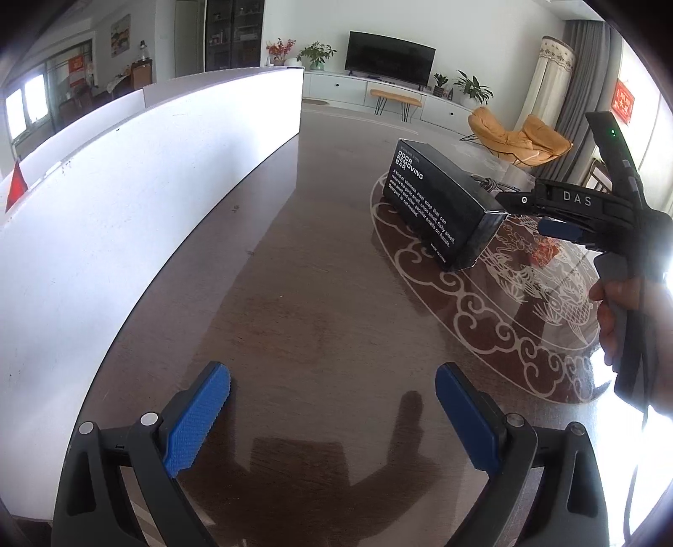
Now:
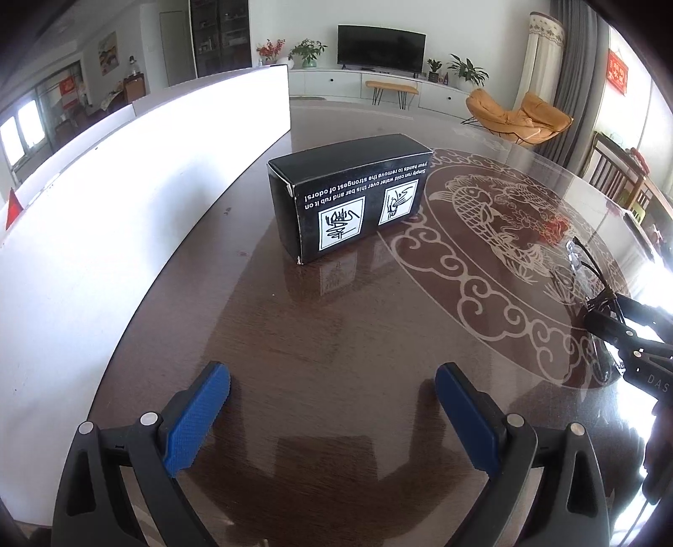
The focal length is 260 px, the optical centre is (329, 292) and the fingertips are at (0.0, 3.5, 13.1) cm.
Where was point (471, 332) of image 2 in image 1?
[465, 344]
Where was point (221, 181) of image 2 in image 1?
[232, 178]
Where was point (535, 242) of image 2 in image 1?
[527, 264]
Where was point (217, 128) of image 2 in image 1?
[232, 125]
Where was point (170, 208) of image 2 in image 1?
[180, 200]
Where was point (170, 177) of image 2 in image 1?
[183, 169]
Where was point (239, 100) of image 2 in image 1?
[255, 99]
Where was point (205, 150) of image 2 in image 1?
[220, 145]
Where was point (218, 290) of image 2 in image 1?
[221, 285]
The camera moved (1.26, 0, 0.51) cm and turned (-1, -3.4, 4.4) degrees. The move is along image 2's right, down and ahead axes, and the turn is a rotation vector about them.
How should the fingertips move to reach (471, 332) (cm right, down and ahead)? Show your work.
In image 1: (465, 344)
Lens distortion: noticeable, but triangulation still works here
With the camera's turn undone = (465, 344) rotated by (1, 3.4, -4.4) degrees = (488, 329)
Disparity in x = 488 − 471 = 17 px
Pixels from centre = 488 − 329 = 159 px
Depth = (focal length × move right − pixels from centre × move ahead) / disparity = (260 × 1.26 − 159 × 0.51) / 17 = (327.6 − 81.09) / 17 = 246.51 / 17 = 14.5 cm
Right of the camera ≈ 9.0 cm
Down from the camera ≈ 2.5 cm
Offset = (right, down, depth) − fingertips = (9.0, 2.5, 14.5) − (0.0, 3.5, 13.1) = (9.0, -1.0, 1.4) cm
Is that point where the fingertips would close? no
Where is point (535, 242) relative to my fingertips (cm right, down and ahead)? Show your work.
In image 1: (527, 264)
Lens distortion: too large to triangulate
Depth by eye ≈ 19.3 cm
Right of the camera ≈ 20.3 cm
Down from the camera ≈ -4.8 cm
Offset = (right, down, depth) − fingertips = (20.3, -4.8, 19.3) − (0.0, 3.5, 13.1) = (20.3, -8.3, 6.2) cm
Is that point where the fingertips would close? no
